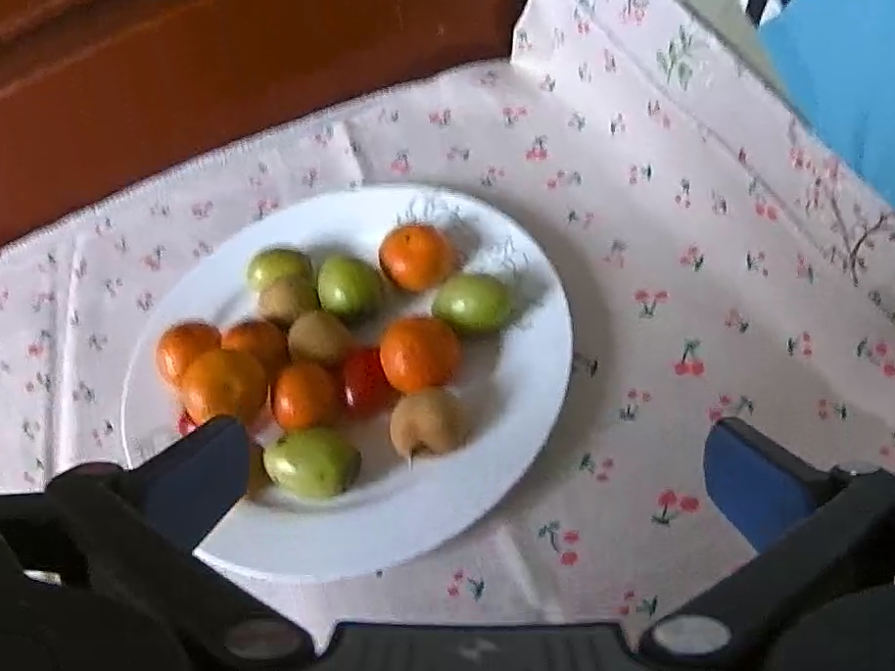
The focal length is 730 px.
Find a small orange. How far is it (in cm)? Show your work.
Location: (417, 353)
Edges: (381, 363), (459, 341)
Size in the image = sqrt((459 - 381)^2 + (363 - 341)^2) = 81 px
Actual size ≈ 3.2 cm
Distance from the camera = focal length * actual size / size in the image = 730 * 3.2 / 81 = 28.8 cm
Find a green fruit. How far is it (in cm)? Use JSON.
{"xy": [314, 462], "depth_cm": 25.7}
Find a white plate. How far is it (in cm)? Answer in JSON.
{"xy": [400, 511], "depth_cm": 25.7}
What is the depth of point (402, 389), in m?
0.285
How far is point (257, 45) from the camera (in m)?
0.406
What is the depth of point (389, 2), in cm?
41.6
